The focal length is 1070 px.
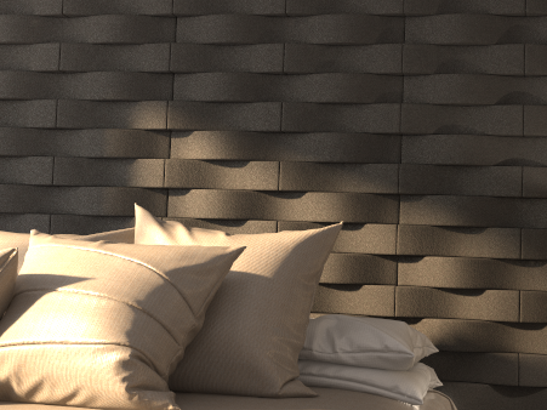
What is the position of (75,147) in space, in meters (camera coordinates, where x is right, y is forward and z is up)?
(-0.68, 3.77, 0.20)

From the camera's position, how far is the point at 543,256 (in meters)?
3.35

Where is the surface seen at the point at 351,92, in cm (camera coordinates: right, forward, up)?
(26, 351, 37)

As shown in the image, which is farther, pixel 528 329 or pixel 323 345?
pixel 528 329

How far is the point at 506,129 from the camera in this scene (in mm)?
3391

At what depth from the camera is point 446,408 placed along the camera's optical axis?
10.5ft

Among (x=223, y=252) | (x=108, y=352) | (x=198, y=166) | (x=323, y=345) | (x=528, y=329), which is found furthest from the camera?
(x=198, y=166)

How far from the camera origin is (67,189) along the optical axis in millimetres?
3779

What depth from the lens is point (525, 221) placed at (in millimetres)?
3399

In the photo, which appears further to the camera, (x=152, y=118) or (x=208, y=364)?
(x=152, y=118)

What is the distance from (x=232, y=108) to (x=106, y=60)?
489mm

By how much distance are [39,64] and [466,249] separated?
1617 millimetres

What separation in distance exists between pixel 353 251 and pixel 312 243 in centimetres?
53

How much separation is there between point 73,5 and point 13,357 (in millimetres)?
1565

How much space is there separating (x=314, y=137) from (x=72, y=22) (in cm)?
98

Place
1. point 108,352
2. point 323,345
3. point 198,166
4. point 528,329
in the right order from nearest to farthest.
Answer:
point 108,352
point 323,345
point 528,329
point 198,166

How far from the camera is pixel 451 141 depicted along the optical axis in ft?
11.2

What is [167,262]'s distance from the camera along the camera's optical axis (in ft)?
9.00

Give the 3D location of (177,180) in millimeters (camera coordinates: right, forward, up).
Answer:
(-321, 3649, 86)

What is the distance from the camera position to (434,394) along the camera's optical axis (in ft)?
10.7

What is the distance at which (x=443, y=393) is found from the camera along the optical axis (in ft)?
10.8

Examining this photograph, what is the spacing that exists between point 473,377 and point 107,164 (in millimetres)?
1437

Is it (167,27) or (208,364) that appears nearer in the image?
(208,364)
